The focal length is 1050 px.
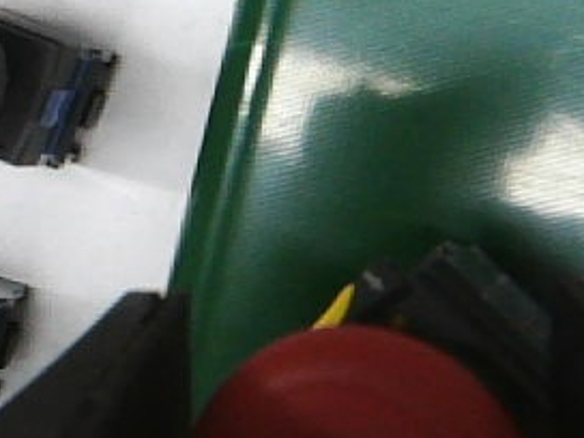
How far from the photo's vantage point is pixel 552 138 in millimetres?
175

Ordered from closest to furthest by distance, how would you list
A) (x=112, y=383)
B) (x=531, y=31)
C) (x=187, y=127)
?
(x=112, y=383) < (x=531, y=31) < (x=187, y=127)

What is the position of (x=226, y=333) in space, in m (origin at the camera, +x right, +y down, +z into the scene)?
(-0.011, 0.020, 0.187)

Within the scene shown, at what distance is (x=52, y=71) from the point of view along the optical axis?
224mm

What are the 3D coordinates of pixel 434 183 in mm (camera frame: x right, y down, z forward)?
(24, -6, 179)

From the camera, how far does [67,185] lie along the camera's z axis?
26.1cm

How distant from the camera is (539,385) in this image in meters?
0.14

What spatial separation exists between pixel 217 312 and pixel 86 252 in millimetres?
83

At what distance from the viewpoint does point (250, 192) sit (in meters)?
0.18

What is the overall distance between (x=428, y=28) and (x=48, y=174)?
0.392 feet

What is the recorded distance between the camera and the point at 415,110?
7.02 inches

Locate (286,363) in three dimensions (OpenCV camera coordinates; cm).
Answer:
(0.0, 1.5, 11.2)

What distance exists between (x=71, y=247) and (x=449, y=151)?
117 mm

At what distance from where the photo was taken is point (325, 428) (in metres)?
0.11

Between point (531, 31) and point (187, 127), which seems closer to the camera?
point (531, 31)

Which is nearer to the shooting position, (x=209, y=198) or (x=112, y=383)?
(x=112, y=383)

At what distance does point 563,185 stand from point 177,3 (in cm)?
11.6

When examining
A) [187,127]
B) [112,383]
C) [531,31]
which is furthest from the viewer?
[187,127]

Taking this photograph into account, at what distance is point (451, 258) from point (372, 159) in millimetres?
34

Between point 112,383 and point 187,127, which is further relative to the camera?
point 187,127

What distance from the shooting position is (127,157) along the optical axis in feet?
0.85

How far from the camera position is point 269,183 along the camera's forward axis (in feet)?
0.60
